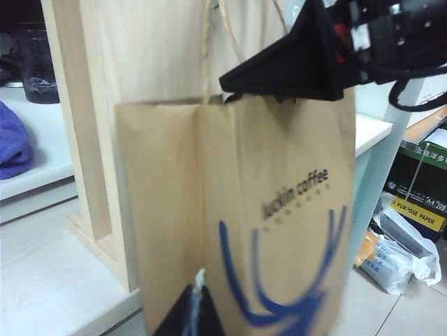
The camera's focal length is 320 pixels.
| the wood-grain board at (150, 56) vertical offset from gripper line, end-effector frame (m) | up: 0.042 |
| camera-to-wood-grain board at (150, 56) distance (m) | 0.212 |
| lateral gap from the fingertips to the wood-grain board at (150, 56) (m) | left: 0.045 |
